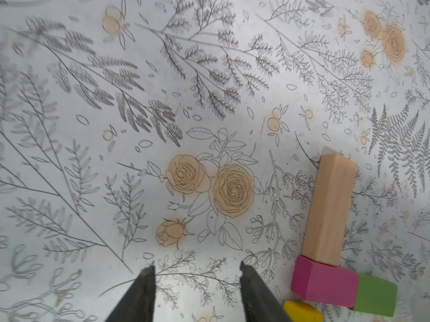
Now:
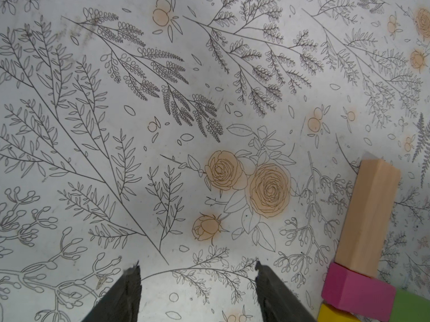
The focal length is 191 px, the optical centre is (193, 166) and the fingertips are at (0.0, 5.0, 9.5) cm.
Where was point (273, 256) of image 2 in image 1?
[241, 254]
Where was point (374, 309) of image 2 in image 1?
[340, 297]
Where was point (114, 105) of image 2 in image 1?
[65, 115]
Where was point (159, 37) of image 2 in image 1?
[110, 45]
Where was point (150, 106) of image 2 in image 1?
[105, 114]
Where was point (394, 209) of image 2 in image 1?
[355, 199]
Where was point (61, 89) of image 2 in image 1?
[5, 102]
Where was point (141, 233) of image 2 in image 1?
[102, 244]
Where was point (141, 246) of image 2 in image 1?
[102, 257]
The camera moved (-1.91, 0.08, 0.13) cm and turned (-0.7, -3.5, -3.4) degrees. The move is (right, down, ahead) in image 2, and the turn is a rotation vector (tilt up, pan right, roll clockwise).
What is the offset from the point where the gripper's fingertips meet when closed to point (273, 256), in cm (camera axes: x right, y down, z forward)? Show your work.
Same point in image 1: (241, 254)
Lens distortion: small
Corrected for the turn = (241, 254) rotated by (0.7, 3.5, 3.4) degrees = (248, 256)
Disparity in x = 248 - 273 = -25 px
Pixels from centre = 248 - 193 = 55 px
Depth = (focal length × move right - pixels from centre × move ahead) / disparity = (191 × (-1.91) - 55 × 0.13) / (-25) = (-364.81 - 7.15) / (-25) = -371.96 / (-25) = 14.9 cm
Right of the camera ≈ 6.2 cm
Down from the camera ≈ 6.6 cm
From the fingertips = (right, down, depth) - fingertips = (6.2, 6.6, 14.9) - (0.0, 5.0, 9.5) = (6.2, 1.6, 5.4) cm
Between the fingers? no
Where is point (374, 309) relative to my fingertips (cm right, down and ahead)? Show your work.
Same point in image 1: (340, 297)
Lens distortion: small
Corrected for the turn = (340, 297) rotated by (0.7, 3.5, 3.4) degrees = (350, 309)
Disparity in x = 350 - 374 = -24 px
Pixels from centre = 350 - 193 = 157 px
Depth = (focal length × move right - pixels from centre × move ahead) / disparity = (191 × (-1.91) - 157 × 0.13) / (-24) = (-364.81 - 20.41) / (-24) = -385.22 / (-24) = 16.1 cm
Right of the camera ≈ 15.3 cm
Down from the camera ≈ 11.4 cm
From the fingertips = (right, down, depth) - fingertips = (15.3, 11.4, 16.1) - (0.0, 5.0, 9.5) = (15.3, 6.4, 6.6) cm
Between the fingers? no
